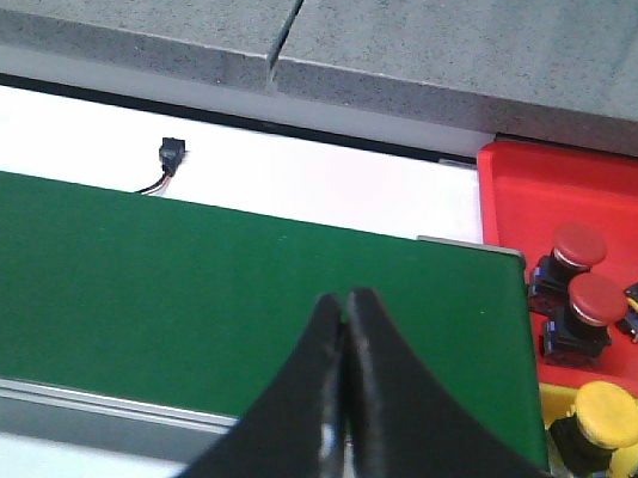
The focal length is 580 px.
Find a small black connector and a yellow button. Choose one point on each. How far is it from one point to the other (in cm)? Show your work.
Small black connector: pixel (172, 148), depth ~ 53.3 cm
Yellow button: pixel (611, 418), depth ~ 32.0 cm
Difference across the image ~ 34.1 cm
Depth difference = 53.3 - 32.0 = 21.3 cm
Straight-line distance = sqrt(difference across the image**2 + depth difference**2) = sqrt(34.1**2 + 21.3**2) = 40.2 cm
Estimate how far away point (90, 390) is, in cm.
31.1
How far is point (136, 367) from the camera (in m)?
0.323
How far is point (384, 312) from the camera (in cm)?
10.1
